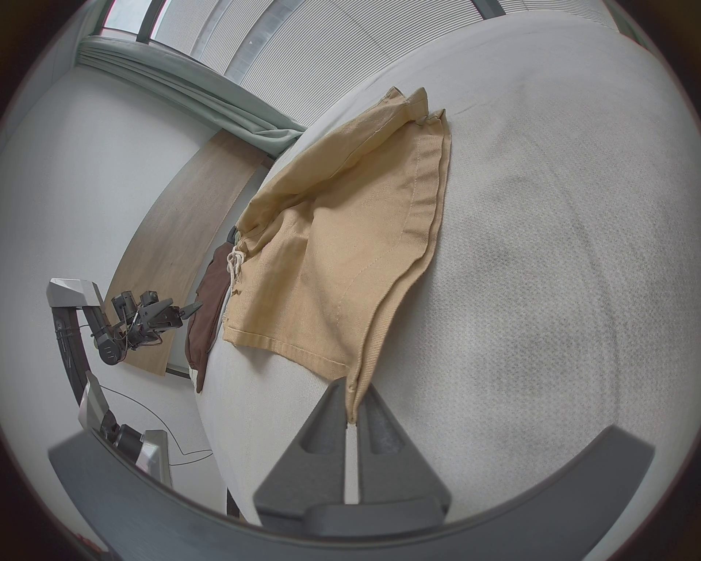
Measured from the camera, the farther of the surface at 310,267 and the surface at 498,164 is the surface at 310,267.
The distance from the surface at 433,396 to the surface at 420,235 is 82 mm.
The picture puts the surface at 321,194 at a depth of 204 mm.
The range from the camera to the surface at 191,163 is 791 mm.
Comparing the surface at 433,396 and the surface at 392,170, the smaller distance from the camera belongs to the surface at 433,396.
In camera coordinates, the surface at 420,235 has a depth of 101 mm.
